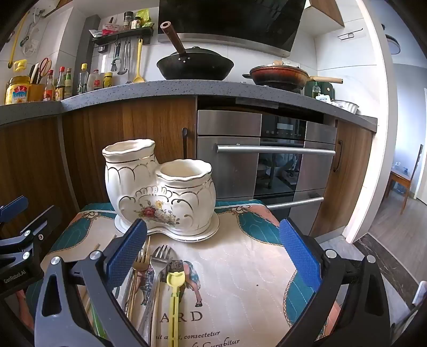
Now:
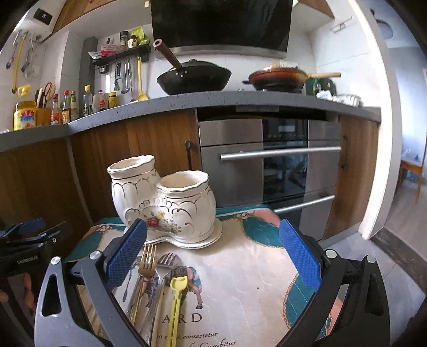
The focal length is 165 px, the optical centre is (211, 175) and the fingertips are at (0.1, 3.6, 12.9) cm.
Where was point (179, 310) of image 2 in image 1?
[178, 308]
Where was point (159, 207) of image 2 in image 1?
[157, 196]
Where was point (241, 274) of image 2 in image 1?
[239, 270]
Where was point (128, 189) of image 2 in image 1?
[124, 174]
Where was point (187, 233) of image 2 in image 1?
[186, 225]
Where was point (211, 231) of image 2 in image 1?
[208, 224]
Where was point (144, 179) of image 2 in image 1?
[142, 165]
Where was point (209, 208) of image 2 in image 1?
[209, 201]
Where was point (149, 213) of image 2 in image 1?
[145, 202]
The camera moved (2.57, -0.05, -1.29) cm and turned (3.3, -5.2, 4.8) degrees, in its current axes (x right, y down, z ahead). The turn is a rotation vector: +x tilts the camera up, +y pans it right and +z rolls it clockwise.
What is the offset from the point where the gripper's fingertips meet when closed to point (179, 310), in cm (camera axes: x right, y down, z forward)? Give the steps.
Same point in image 1: (178, 308)
Lens distortion: too large to triangulate
Depth by eye ≈ 14.3 cm
Right of the camera ≈ -3.8 cm
Down from the camera ≈ 16.0 cm
From the fingertips = (right, down, depth) - fingertips = (-3.8, 16.0, 14.3) - (0.1, 3.6, 12.9) = (-3.9, 12.4, 1.4) cm
If I closed now, would that point be between the fingertips? no
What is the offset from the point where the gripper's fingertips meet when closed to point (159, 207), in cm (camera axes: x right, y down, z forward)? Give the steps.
Same point in image 1: (157, 196)
Lens distortion: small
Corrected for the turn = (157, 196) rotated by (-3.3, 5.2, -4.8) degrees = (175, 209)
Parallax in x = 175 - 159 = 16 px
Pixels from centre = 175 - 211 = -36 px
Depth = (focal length · move right - pixels from centre · move ahead) / parallax = (165 · 2.57 - (-36) · (-1.29)) / 16 = (424.05 - 46.44) / 16 = 377.61 / 16 = 23.6 cm
Right of the camera ≈ -7.8 cm
Down from the camera ≈ 4.9 cm
From the fingertips = (right, down, depth) - fingertips = (-7.8, 4.9, 23.6) - (0.1, 3.6, 12.9) = (-7.9, 1.3, 10.7) cm
If I closed now, would that point be between the fingertips? no
